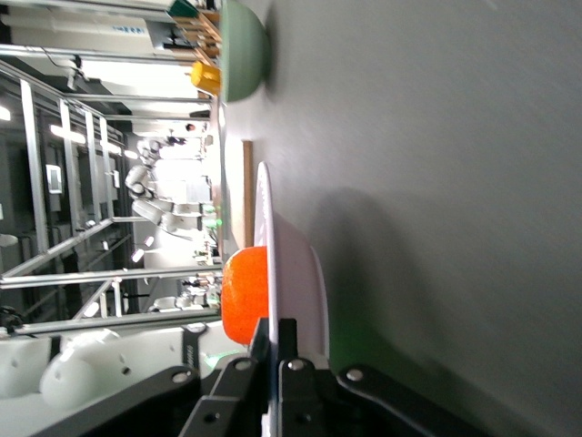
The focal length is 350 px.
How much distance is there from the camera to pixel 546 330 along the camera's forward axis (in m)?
0.09

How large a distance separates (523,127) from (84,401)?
78.8 centimetres

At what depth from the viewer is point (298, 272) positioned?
176 mm

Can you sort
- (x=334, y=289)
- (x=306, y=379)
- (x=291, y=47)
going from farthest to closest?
(x=291, y=47)
(x=334, y=289)
(x=306, y=379)

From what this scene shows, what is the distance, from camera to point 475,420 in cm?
12.1

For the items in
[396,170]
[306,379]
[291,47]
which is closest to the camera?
[306,379]

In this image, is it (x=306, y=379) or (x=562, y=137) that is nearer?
(x=562, y=137)

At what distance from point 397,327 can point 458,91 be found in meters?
0.11

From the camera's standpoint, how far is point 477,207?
117mm

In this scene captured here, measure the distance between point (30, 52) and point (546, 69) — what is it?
2.27 m

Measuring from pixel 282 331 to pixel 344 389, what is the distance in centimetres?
4.0

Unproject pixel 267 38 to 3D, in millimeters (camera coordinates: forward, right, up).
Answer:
(458, -34, 237)

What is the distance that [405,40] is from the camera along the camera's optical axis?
0.15 meters

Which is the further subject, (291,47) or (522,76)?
(291,47)

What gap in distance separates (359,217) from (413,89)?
7.9cm

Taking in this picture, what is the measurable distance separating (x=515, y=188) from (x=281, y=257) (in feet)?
0.35

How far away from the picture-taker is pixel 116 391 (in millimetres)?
672

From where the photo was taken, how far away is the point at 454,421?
0.09m

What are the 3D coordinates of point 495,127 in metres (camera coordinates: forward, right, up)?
(0.109, 0.063, 0.029)

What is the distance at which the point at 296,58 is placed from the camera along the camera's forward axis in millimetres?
331

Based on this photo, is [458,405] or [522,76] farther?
[458,405]

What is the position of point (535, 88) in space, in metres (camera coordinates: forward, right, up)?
(0.095, 0.066, 0.036)

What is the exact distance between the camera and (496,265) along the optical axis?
0.362 ft
